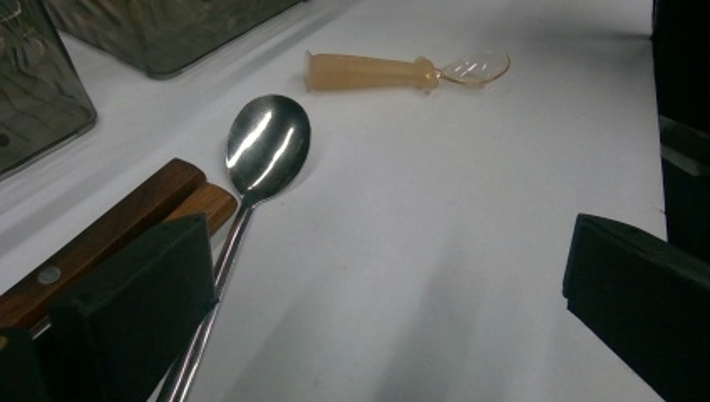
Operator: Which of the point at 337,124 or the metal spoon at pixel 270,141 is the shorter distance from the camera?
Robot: The metal spoon at pixel 270,141.
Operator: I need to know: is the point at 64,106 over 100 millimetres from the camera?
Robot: Yes.
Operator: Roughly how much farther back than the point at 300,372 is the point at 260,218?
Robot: 34 millimetres.
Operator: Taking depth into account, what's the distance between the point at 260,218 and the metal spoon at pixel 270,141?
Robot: 35 millimetres.
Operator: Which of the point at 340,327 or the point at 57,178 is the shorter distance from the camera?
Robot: The point at 340,327.
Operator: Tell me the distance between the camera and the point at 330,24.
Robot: 262 millimetres.
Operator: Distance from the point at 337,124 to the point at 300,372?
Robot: 124 millimetres.
